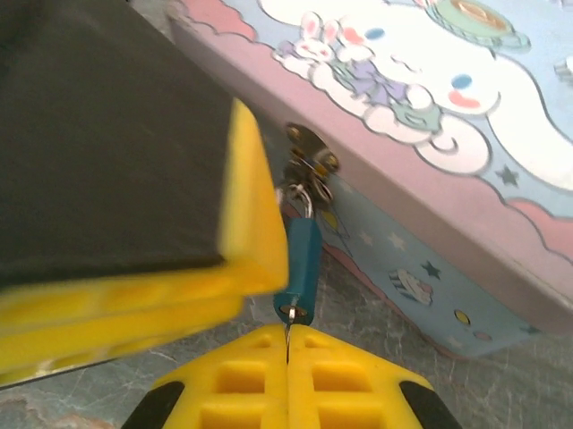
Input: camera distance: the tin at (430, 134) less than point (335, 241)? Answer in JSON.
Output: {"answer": true}
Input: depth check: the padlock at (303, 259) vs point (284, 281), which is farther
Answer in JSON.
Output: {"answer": "padlock at (303, 259)"}
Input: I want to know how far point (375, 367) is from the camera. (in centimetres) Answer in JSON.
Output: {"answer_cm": 6.9}
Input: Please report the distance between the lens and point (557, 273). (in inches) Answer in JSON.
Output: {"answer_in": 3.0}
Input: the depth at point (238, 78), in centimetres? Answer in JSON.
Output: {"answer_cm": 11.6}
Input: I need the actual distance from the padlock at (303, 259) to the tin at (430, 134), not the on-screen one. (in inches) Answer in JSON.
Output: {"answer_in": 2.0}
